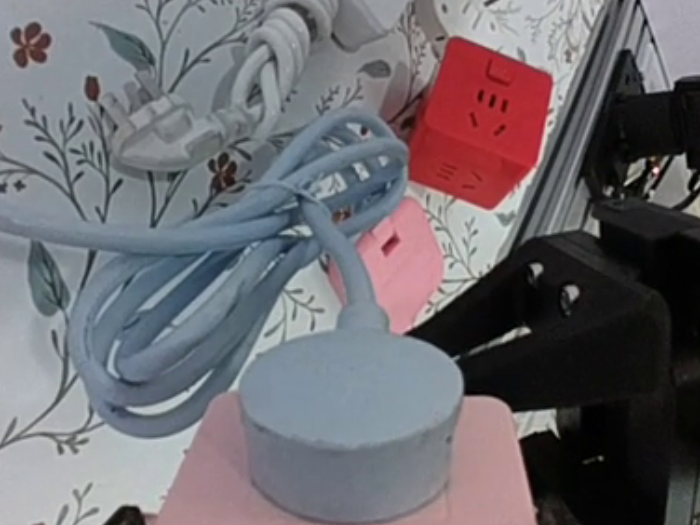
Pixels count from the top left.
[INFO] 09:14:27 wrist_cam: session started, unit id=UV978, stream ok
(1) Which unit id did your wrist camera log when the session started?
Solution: The logged unit id was UV978.
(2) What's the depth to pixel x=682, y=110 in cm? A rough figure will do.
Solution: 50 centimetres or so.
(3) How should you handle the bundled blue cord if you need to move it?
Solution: Lift the whole bundle together gently so the loops don't snag or pull on the round end attached to it.
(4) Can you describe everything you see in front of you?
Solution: A coiled blue-grey cable with a thick round end lies over a patterned surface, with the round end resting on a pink block. A red cube with socket holes and another pink piece are nearby, and a white plug with a bundled cord is at the upper left. Black mechanical parts reach in from the right side.
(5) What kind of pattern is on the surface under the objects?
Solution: Leaves, stems and flowers
